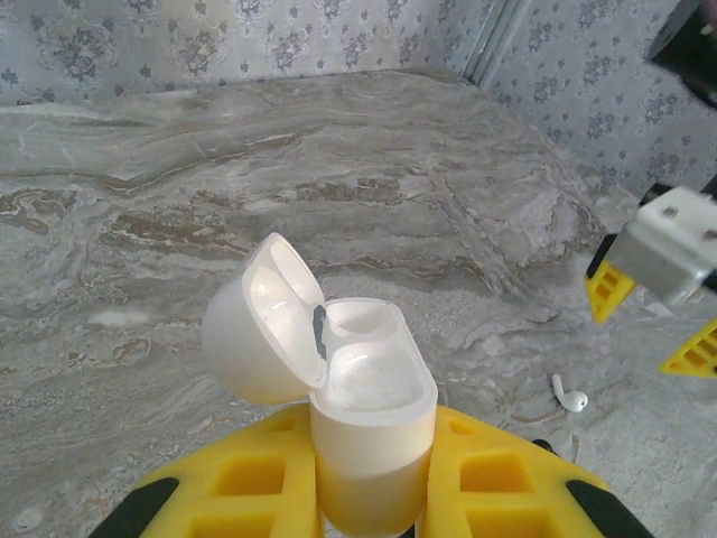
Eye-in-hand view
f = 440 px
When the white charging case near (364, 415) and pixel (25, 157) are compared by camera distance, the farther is pixel (25, 157).
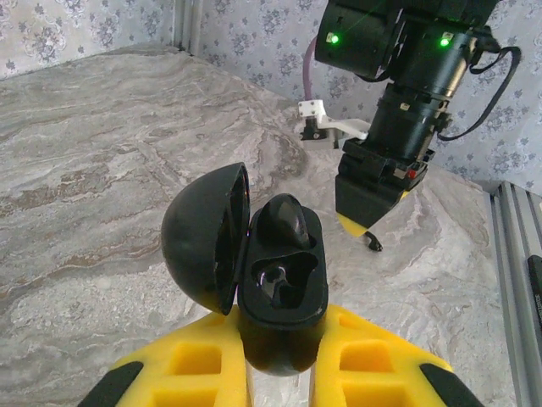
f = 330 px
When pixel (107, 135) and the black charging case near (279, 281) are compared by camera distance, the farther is pixel (107, 135).
